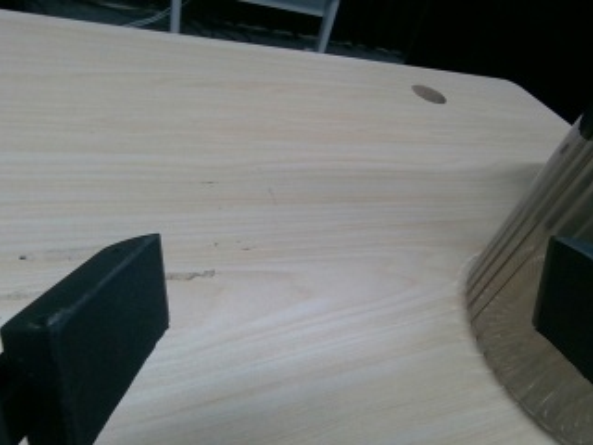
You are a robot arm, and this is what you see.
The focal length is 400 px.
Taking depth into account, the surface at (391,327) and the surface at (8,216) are 23.5 centimeters apart.
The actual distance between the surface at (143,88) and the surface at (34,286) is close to 22.1 centimeters.
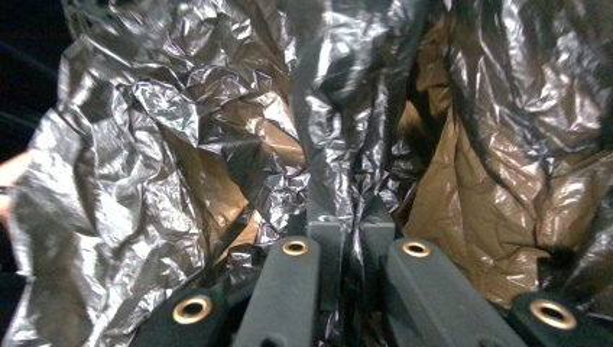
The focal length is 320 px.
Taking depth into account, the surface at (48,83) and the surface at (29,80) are 5.6 centimeters apart.
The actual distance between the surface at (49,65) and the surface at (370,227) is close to 155.1 centimeters.
